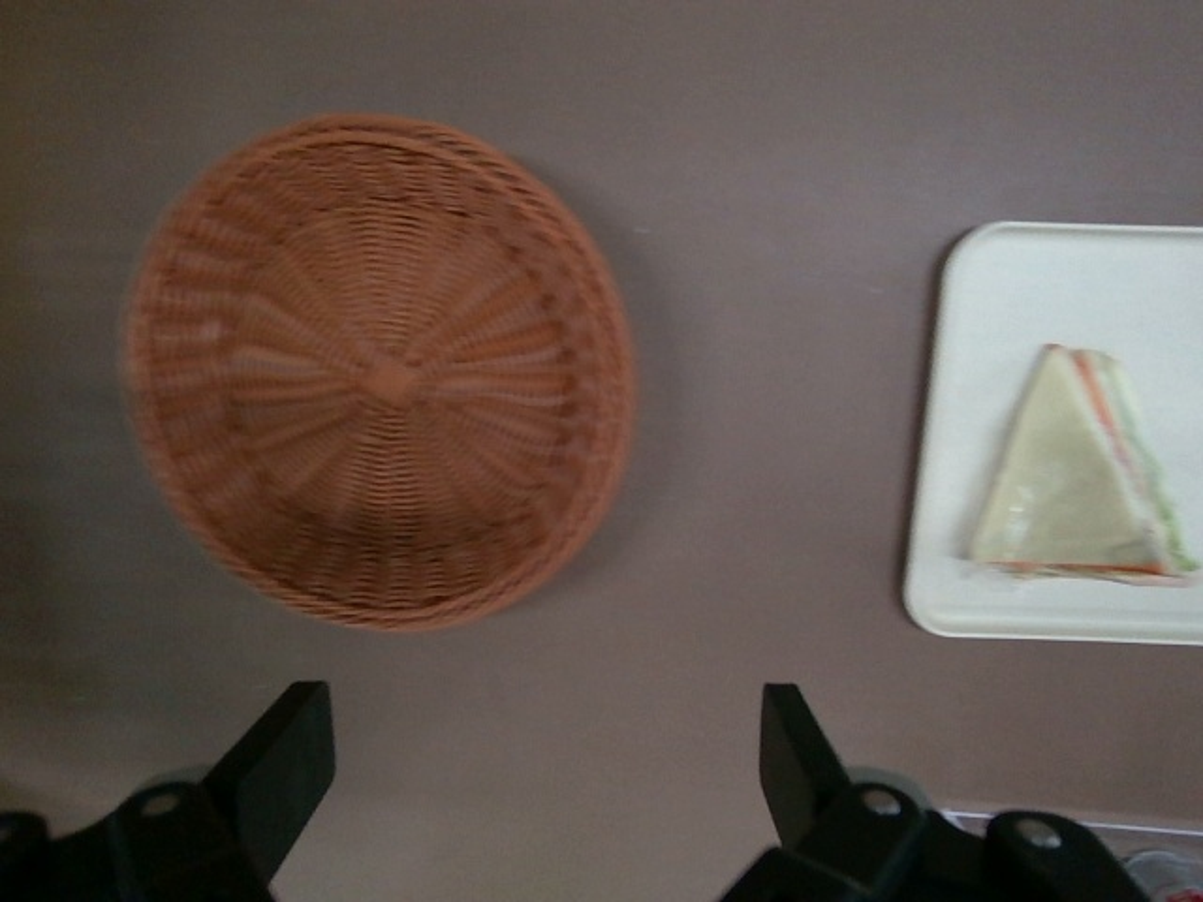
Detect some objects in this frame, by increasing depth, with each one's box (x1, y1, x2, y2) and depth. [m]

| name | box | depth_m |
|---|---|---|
| white rectangular tray | [904, 222, 1203, 645] | 0.440 |
| brown wicker basket | [126, 117, 633, 630] | 0.451 |
| wrapped triangle sandwich | [970, 346, 1197, 584] | 0.463 |

